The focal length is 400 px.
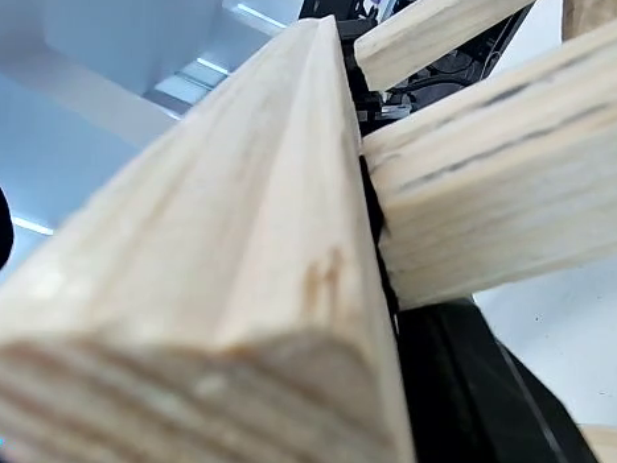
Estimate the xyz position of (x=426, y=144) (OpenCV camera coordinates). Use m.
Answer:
(0.019, -0.014, 0.066)

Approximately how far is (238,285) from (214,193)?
0.02 meters

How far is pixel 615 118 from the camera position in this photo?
2.37 inches

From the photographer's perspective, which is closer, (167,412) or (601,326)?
(167,412)

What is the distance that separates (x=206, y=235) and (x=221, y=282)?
0.01 m

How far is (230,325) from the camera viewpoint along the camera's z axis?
0.174 ft

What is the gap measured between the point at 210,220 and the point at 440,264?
38 mm

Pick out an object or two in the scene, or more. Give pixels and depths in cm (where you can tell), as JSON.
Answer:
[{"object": "board", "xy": [241, 319], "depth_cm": 5.3}, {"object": "wooden bar", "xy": [570, 174]}]

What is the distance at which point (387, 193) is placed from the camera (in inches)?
2.46

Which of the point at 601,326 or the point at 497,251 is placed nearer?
the point at 497,251

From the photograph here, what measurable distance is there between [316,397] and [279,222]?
0.03 meters

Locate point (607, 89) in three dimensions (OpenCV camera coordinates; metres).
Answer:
(0.048, -0.023, 0.064)

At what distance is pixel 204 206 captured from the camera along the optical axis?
2.83 inches

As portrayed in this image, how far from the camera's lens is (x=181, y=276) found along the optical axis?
2.35 inches

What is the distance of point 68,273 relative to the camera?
6.3 cm

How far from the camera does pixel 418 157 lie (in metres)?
0.07

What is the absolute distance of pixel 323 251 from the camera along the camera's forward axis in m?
0.06
